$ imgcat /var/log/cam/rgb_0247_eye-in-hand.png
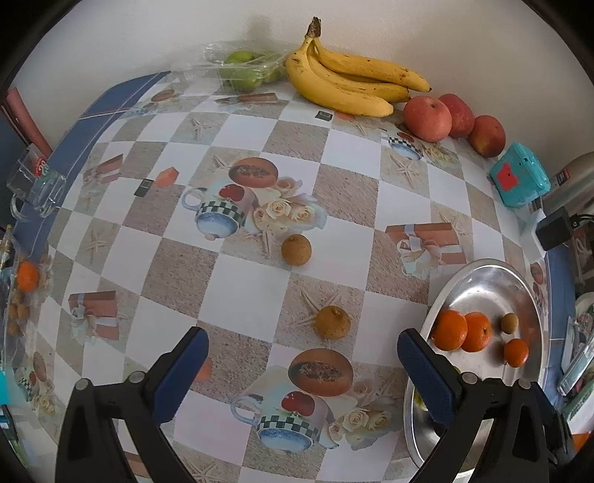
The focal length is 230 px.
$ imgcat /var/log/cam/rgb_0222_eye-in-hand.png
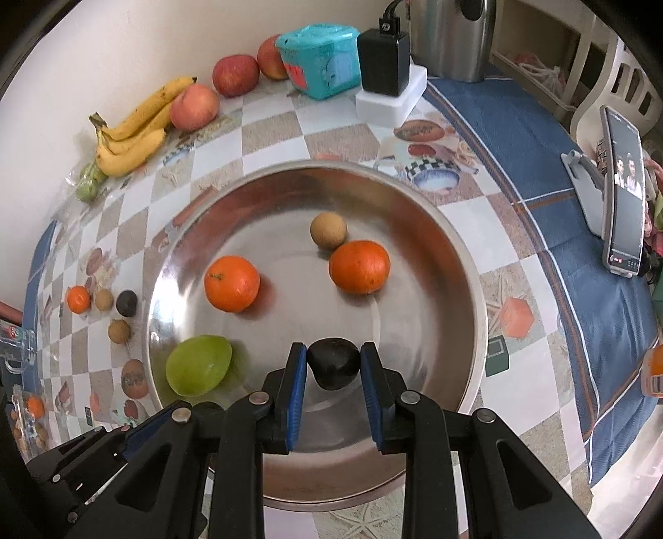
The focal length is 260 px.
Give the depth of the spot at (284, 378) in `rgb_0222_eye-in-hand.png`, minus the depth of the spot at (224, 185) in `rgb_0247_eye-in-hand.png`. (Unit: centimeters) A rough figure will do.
-12 centimetres

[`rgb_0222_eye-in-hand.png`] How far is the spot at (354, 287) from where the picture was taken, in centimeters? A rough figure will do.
about 15 centimetres

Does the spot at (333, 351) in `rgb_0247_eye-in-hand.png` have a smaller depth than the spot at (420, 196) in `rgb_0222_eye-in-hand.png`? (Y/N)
N

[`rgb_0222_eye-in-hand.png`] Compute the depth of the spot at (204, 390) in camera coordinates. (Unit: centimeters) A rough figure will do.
about 15 centimetres

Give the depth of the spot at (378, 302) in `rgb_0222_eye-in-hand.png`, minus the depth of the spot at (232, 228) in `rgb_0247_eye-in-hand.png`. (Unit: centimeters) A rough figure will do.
-4 centimetres

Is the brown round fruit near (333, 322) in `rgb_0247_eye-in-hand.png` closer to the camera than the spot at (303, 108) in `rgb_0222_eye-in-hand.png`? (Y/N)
Y

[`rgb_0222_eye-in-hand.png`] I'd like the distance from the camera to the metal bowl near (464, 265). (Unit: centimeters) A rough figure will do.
about 13 centimetres

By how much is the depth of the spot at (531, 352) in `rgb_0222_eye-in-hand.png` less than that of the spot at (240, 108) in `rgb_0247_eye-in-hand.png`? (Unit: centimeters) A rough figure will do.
12 centimetres

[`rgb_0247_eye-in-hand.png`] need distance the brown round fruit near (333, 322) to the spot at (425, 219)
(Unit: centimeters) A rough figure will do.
about 15 centimetres

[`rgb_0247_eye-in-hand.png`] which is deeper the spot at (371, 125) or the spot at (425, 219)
the spot at (371, 125)

